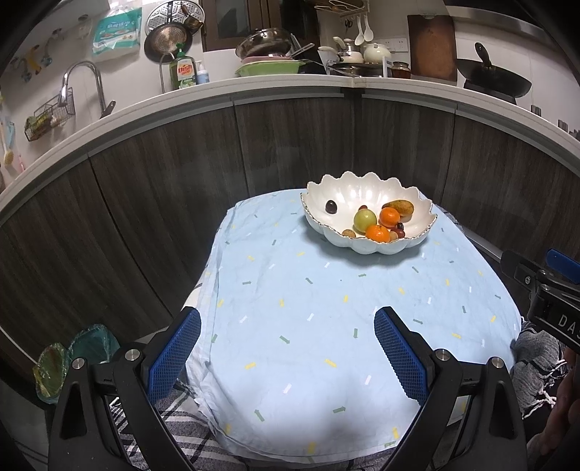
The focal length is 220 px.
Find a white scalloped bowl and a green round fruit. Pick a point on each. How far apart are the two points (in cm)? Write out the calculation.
White scalloped bowl: at (351, 192), depth ≈ 53.6 cm
Green round fruit: at (365, 218), depth ≈ 41.6 cm
Difference in the image plane ≈ 8.2 cm
Depth difference = 53.6 - 41.6 = 12.0 cm
Straight-line distance = √(difference in the image plane² + depth difference²) = √(8.2² + 12.0²) = 14.5 cm
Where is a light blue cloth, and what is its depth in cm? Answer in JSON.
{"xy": [290, 373], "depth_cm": 24.0}
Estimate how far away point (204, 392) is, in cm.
21.0
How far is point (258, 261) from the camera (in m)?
0.406
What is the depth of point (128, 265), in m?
0.541
